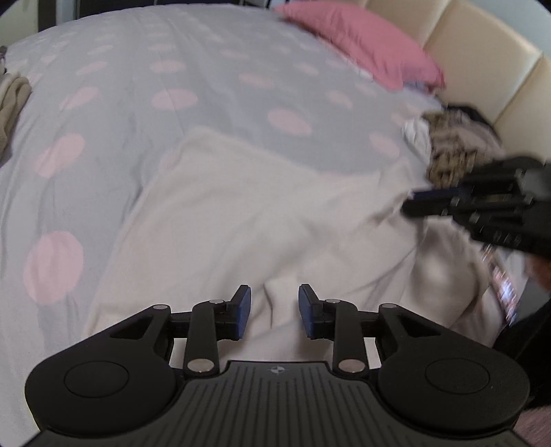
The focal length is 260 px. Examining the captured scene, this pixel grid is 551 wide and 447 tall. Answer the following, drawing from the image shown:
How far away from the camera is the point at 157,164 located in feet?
0.832

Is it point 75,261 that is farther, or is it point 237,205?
point 237,205

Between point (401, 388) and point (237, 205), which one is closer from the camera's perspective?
point (401, 388)

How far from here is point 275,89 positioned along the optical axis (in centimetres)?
43.2

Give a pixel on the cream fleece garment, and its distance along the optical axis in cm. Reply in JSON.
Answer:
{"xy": [241, 213], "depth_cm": 24.7}

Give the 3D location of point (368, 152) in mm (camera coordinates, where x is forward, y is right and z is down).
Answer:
(391, 150, -129)

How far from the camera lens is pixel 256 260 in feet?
0.610

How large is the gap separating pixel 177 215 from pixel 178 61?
1.333 feet

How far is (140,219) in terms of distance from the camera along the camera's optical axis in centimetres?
20.8

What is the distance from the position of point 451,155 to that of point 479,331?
1.049 ft

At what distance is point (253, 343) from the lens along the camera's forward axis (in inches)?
6.06

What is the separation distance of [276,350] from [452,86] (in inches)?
47.15

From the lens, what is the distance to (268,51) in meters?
0.574

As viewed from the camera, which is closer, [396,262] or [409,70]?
[396,262]

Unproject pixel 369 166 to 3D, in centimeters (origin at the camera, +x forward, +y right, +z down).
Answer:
(36.5, 14.0, -9.7)

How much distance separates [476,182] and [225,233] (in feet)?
0.758

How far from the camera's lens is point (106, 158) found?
0.785 feet

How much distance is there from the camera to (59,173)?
8.22 inches
